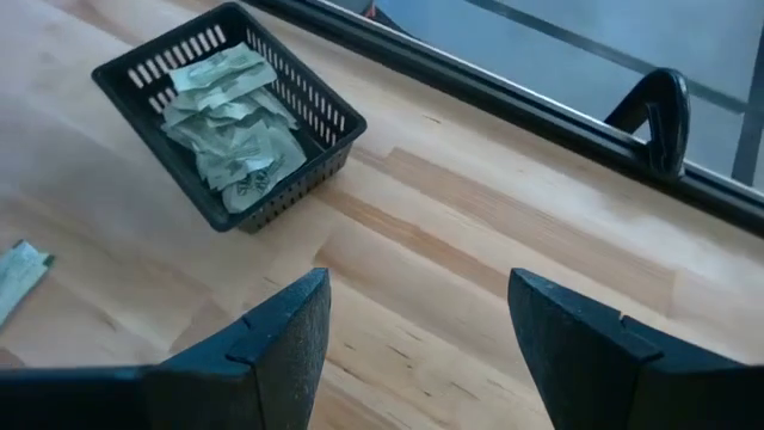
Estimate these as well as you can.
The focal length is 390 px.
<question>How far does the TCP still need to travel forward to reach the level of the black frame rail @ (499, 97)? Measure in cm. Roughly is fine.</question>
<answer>Roughly 23 cm ahead of the tips.</answer>
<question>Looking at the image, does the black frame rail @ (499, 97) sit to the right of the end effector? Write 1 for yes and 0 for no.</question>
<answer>1</answer>
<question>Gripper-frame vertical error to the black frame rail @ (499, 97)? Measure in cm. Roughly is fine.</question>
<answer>Shift 4 cm up.</answer>
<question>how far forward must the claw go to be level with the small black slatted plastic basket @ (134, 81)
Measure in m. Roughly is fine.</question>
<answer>0.19 m ahead.</answer>
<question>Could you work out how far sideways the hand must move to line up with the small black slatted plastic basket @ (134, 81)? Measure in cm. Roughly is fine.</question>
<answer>Maybe 19 cm left.</answer>
